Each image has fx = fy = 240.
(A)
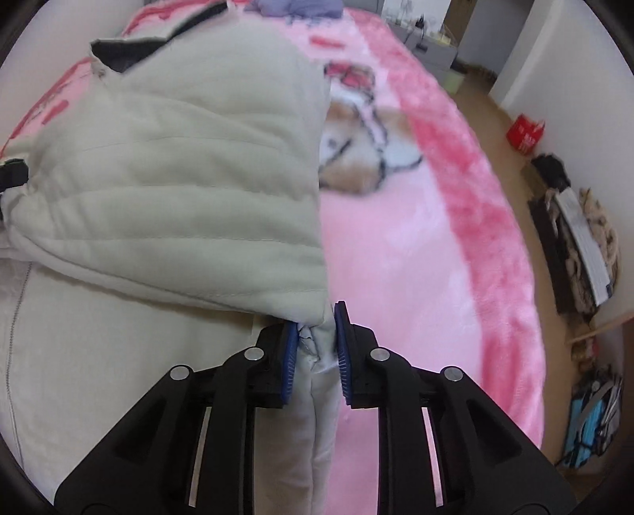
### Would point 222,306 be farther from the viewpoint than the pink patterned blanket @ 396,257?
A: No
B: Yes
A

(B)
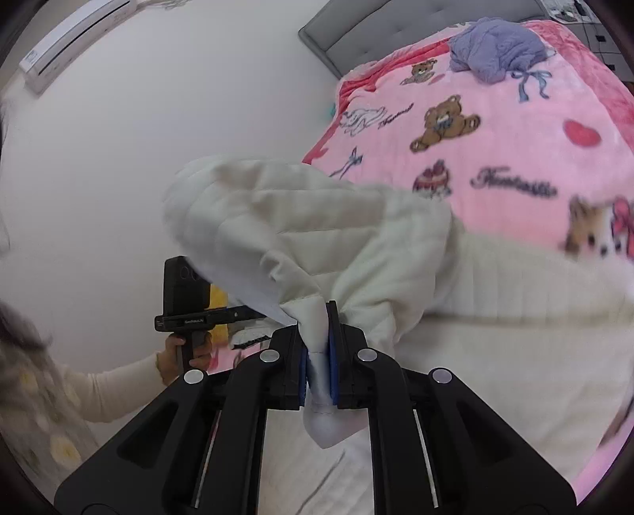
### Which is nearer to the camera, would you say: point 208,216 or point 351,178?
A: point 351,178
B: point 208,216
B

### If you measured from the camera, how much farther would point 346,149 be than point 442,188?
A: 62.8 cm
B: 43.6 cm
B

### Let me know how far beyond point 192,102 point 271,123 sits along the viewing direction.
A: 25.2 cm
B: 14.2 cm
A

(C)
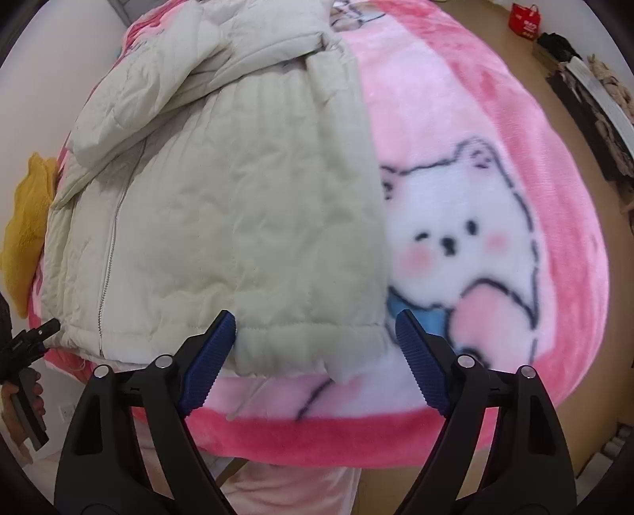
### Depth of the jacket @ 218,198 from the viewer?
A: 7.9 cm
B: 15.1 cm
B

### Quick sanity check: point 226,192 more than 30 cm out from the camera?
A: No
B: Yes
A

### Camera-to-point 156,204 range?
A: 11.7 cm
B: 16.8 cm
B

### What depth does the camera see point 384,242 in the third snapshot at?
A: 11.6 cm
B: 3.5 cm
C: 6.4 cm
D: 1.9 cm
A

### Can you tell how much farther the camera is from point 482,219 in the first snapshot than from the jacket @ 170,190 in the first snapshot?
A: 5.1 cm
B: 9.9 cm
B

